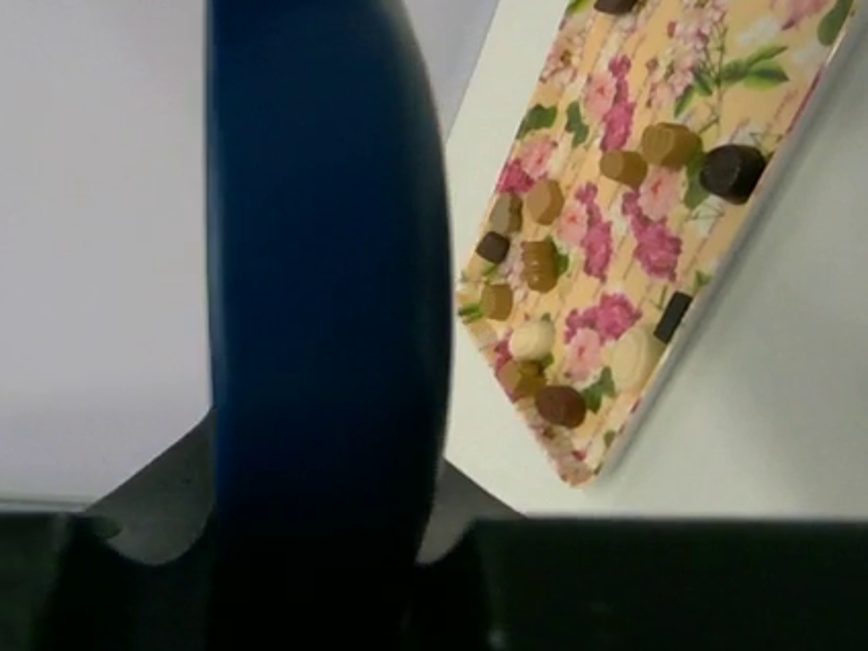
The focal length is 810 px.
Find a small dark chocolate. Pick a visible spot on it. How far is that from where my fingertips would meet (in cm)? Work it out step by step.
Where the fingertips would meet: pixel (299, 377), depth ≈ 14.9 cm
Small dark chocolate: pixel (731, 166), depth ≈ 37.0 cm
Ahead = object depth − fingertip depth = 37.0 − 14.9 = 22.1 cm
Right of the fingertips ≈ 19.5 cm
Down from the fingertips ≈ -7.0 cm
Straight-line distance = √(ahead² + right² + down²) = √(22.1² + 19.5² + (-7.0)²) = 30.3 cm
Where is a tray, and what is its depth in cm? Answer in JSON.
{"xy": [740, 19], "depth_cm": 39.4}
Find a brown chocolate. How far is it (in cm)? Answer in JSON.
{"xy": [557, 402], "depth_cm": 47.5}
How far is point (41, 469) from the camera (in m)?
0.843
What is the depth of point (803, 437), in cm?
33.5
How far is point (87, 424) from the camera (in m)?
0.823
